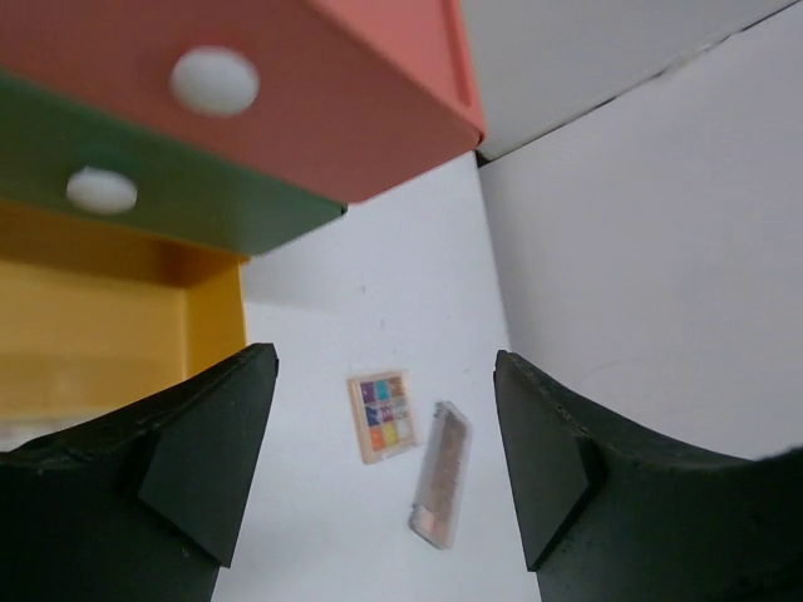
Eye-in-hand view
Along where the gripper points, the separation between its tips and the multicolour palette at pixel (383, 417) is 4.5 inches.
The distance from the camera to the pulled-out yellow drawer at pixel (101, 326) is 10.5 inches.
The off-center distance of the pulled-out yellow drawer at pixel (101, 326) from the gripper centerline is 6.2 inches left.
